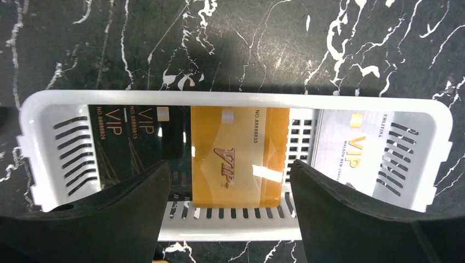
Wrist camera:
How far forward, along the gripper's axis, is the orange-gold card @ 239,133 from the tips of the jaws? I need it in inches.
1.2 in along the approach axis.
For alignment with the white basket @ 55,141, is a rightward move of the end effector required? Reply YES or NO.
NO
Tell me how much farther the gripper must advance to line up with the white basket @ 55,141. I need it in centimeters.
Around 1.8 cm forward.
